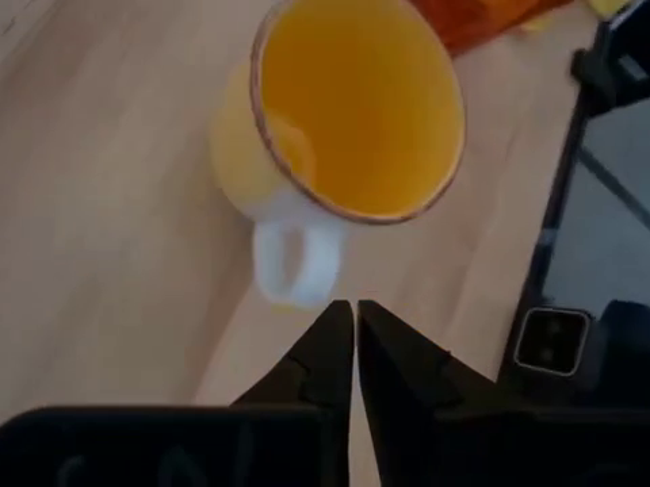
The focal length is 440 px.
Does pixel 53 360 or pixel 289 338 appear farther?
pixel 289 338

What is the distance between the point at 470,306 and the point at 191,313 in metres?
0.20

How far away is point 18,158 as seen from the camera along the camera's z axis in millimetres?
190

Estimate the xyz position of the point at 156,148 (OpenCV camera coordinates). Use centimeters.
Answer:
(-8.5, -4.8, 21.9)

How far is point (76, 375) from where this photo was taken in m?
0.20

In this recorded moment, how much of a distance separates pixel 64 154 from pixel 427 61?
16.5cm

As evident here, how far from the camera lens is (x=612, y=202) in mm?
411

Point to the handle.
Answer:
(322, 263)

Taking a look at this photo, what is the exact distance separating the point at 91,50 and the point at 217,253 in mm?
115

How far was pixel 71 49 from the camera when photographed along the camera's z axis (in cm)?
20.3

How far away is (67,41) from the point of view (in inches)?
7.96

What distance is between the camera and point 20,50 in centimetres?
19.3

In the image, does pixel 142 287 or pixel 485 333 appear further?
pixel 485 333

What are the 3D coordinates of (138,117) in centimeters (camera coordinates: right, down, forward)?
(-9.2, -6.3, 21.6)

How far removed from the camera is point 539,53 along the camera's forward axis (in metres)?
0.37

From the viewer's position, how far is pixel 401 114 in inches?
7.21

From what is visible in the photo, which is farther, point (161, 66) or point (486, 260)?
point (486, 260)

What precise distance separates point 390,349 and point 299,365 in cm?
1.6
